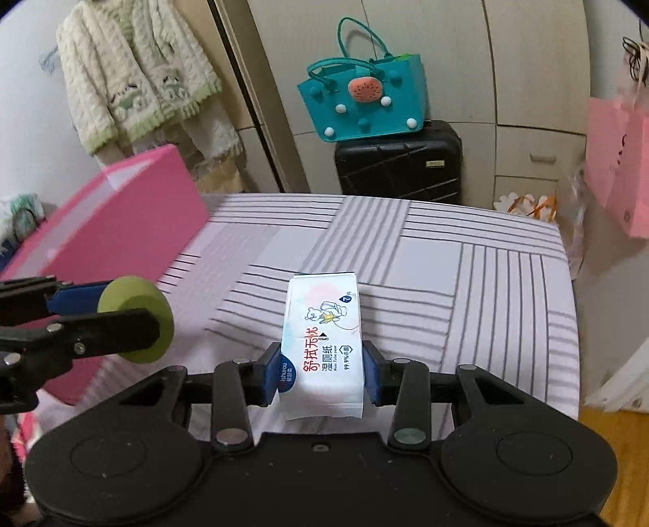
Length of the straight line joining the fleece jacket at pixel (138, 81) and the point at (80, 397)? (Unit: metres) Tell me briefly.

Approximately 0.98 m.

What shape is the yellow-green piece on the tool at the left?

Round, like a disc

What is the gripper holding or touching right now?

A small white tissue packet

Need depth of the point at (80, 397) from the camera. (Unit: metres) Answer in a sentence.

It's roughly 0.21 m from the lens.

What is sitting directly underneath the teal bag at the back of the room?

It is a black suitcase.

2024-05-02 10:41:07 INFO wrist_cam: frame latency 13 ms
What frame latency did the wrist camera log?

The wrist camera logged a frame latency of 13 ms.

Depth check: is the black suitcase at pixel (400, 162) in front of the pink box at pixel (122, 227) from the camera's point of view? True or false?

False

Camera-to-fleece jacket at pixel (138, 81) range? (Unit: metres) Tell me briefly.

About 0.70 m.

